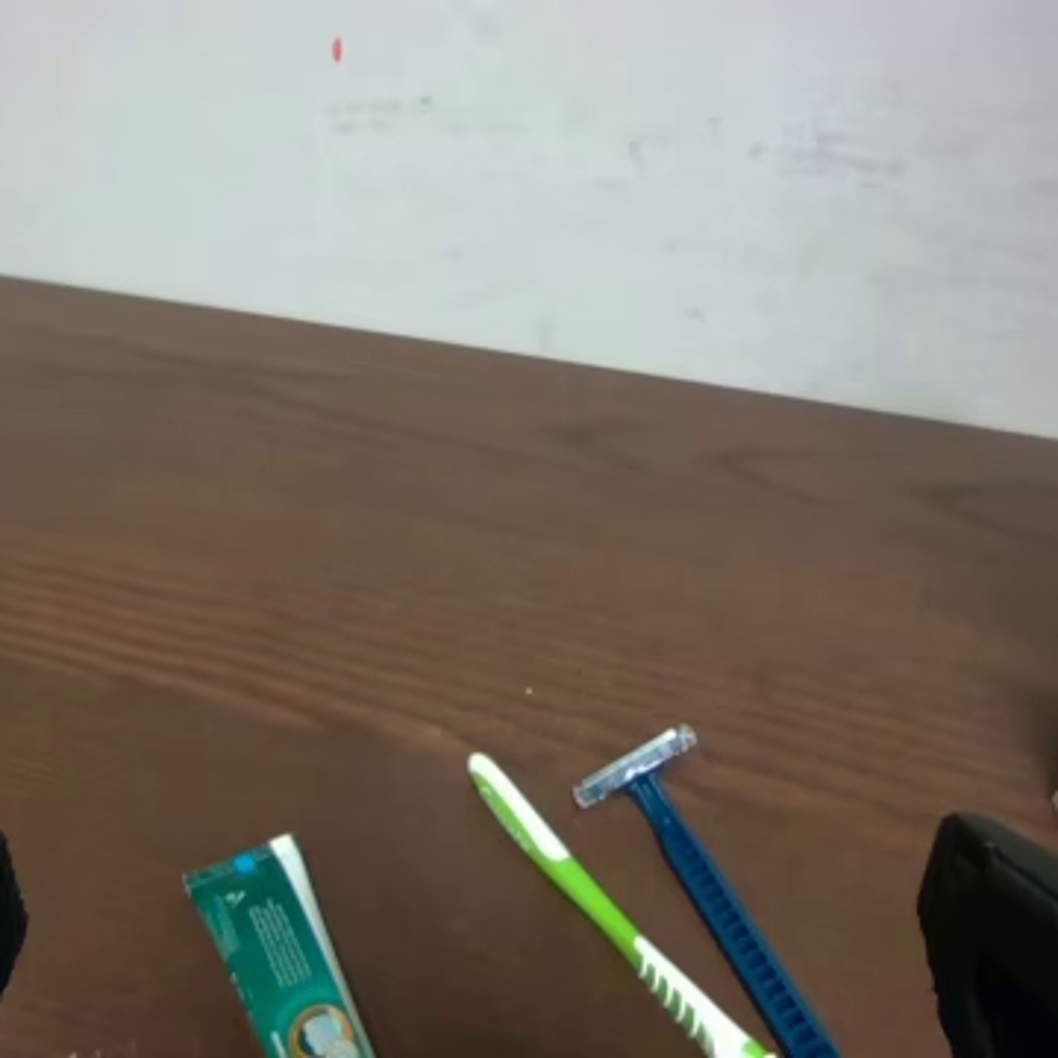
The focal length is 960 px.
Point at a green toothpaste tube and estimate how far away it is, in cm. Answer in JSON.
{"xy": [254, 897], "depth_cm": 26.4}
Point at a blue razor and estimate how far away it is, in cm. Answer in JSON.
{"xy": [783, 1009], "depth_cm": 25.2}
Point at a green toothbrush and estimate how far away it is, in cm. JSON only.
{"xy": [697, 1015], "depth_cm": 24.5}
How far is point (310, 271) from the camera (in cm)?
61.3
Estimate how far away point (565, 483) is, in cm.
48.8
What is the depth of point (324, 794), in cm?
30.9
